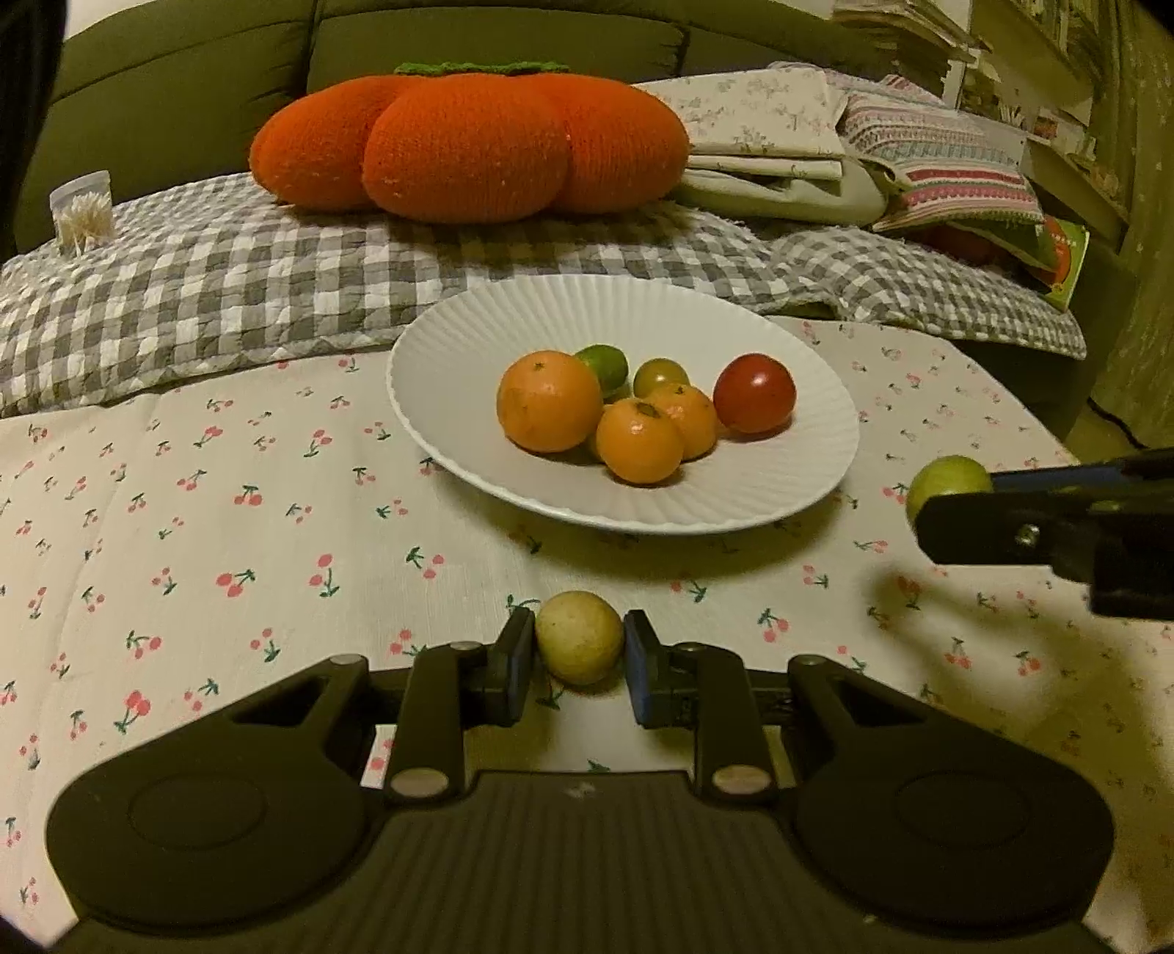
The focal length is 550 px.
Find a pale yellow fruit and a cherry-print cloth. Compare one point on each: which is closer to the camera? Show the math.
Pale yellow fruit: at (577, 627), depth ≈ 14.3 cm
Cherry-print cloth: at (197, 541), depth ≈ 18.3 cm
Depths: 14.3 < 18.3
Answer: pale yellow fruit
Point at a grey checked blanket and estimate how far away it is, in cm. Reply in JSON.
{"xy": [213, 276], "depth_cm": 26.1}
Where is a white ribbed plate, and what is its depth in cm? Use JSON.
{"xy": [446, 362], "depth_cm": 24.0}
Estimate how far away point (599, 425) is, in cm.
19.8
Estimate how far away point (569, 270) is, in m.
0.325
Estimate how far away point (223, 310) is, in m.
0.258
